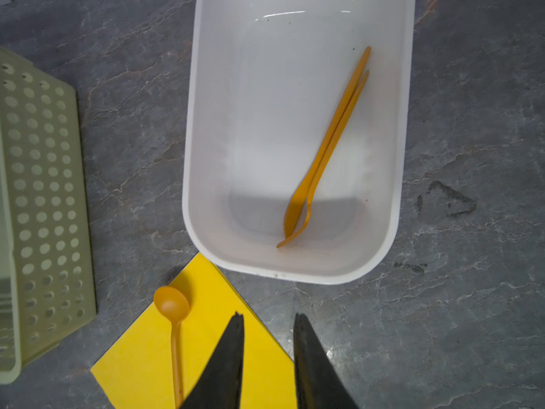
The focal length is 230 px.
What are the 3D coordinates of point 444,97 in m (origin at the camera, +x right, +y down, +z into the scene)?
(0.158, -0.093, 0.212)

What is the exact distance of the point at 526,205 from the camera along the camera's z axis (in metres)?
0.205

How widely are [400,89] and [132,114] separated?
0.278 meters

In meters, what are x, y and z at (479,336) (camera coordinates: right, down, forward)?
(0.186, 0.111, 0.214)

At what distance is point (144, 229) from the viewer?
0.267 metres

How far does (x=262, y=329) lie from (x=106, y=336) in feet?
0.641

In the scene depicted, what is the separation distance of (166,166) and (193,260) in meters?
0.105

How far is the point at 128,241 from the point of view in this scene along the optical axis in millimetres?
271

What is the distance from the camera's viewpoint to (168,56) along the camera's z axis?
0.844ft

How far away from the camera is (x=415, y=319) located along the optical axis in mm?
222

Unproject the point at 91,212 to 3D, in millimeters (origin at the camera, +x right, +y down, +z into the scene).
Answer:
(-224, 9, 279)

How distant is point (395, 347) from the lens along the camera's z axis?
22.5 centimetres

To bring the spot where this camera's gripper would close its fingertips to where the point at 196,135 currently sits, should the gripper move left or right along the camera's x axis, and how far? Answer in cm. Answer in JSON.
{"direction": "left", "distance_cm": 6.0}

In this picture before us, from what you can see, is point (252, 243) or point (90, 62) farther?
point (90, 62)

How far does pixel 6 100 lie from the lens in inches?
7.96

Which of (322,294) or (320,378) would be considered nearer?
(320,378)

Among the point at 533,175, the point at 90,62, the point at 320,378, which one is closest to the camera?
the point at 320,378

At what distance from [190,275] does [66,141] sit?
20.2cm

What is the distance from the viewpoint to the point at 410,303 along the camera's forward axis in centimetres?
22.2

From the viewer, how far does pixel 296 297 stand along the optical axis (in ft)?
0.786

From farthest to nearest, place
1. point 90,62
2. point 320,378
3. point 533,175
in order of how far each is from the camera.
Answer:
point 90,62 → point 533,175 → point 320,378

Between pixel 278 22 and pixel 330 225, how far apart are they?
201mm

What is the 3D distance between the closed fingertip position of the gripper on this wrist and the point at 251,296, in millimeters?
159

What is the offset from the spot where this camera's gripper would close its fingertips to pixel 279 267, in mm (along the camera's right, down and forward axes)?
(8, -1, 86)

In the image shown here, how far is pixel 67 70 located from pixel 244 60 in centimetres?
23.7

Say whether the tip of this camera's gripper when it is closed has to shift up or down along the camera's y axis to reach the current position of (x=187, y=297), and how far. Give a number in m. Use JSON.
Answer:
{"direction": "down", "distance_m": 0.049}
